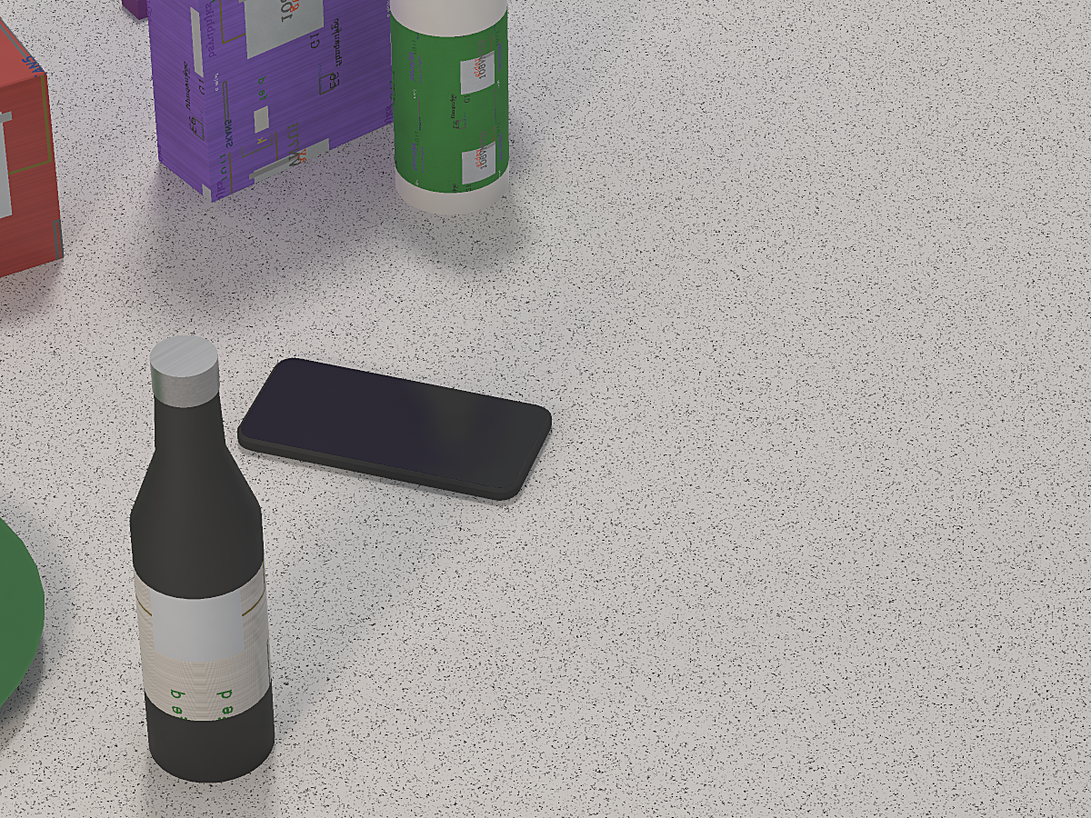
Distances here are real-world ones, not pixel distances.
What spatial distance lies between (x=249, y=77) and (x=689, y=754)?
0.52 meters

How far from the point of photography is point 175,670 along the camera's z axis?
186.1 centimetres

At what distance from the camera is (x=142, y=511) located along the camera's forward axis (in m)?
1.82

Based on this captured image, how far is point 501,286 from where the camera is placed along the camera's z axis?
2.21 meters

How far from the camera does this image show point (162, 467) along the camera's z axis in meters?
1.81

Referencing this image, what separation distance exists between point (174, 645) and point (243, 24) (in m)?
0.48

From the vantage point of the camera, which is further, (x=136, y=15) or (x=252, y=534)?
(x=136, y=15)

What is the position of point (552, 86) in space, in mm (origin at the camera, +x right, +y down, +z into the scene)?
(4, -187, 2355)

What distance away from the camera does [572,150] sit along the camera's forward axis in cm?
230.5

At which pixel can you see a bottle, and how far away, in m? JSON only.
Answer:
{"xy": [200, 582], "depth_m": 1.825}

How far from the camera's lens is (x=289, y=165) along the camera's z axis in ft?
7.51

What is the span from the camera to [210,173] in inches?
88.68

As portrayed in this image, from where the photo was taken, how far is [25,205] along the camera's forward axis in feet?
7.19

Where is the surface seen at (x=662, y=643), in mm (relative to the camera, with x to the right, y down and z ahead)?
(57, 114, 1979)

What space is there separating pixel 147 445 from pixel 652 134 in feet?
1.27

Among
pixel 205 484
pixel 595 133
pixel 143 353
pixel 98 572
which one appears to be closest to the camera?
pixel 205 484

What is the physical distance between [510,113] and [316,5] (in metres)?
0.15

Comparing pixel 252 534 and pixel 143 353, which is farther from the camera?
pixel 143 353
